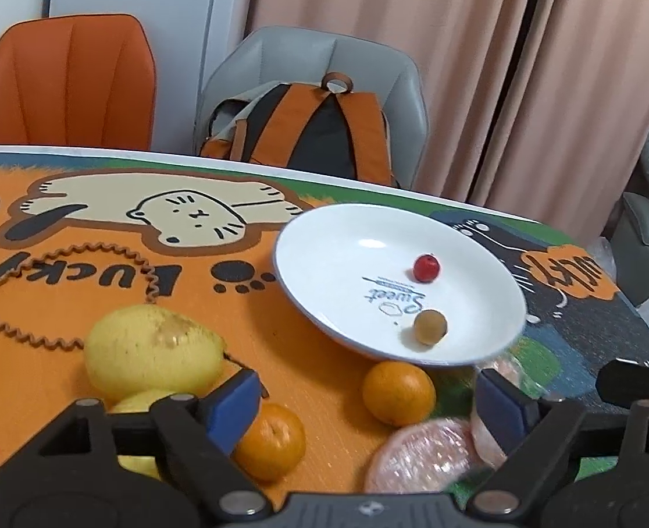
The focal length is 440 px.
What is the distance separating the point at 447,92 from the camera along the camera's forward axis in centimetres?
152.3

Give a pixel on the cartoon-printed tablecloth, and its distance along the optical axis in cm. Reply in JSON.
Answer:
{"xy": [54, 304], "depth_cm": 28.5}

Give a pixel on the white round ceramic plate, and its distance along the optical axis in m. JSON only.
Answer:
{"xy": [328, 246], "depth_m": 0.381}

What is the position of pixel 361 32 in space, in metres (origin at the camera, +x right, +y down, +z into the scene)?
(0.115, -0.832, 1.400)

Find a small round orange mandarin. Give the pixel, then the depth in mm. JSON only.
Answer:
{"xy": [273, 441], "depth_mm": 201}

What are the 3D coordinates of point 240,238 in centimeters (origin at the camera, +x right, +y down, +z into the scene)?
(-8.0, -2.4, 40.4)

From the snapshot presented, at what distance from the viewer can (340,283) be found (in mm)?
361

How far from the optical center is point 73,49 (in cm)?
84.6

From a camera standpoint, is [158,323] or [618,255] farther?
[618,255]

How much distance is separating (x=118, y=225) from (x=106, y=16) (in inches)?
32.64

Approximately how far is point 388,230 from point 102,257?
26.7 centimetres

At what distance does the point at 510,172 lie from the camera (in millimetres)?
1664

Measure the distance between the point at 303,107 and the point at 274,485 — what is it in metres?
0.715

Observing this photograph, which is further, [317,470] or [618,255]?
[618,255]

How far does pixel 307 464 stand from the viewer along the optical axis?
0.742 ft

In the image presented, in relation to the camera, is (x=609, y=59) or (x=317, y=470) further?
(x=609, y=59)

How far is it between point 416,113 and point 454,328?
609 mm

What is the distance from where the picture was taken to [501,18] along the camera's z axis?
132.4 cm

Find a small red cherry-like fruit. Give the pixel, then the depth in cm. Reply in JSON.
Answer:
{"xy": [425, 268], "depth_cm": 38.0}

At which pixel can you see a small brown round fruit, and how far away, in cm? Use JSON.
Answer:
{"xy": [430, 326], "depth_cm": 30.7}

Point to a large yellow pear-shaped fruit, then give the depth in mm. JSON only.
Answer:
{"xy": [153, 351], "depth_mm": 205}

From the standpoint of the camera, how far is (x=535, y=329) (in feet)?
1.211

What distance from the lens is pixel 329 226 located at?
0.389 m
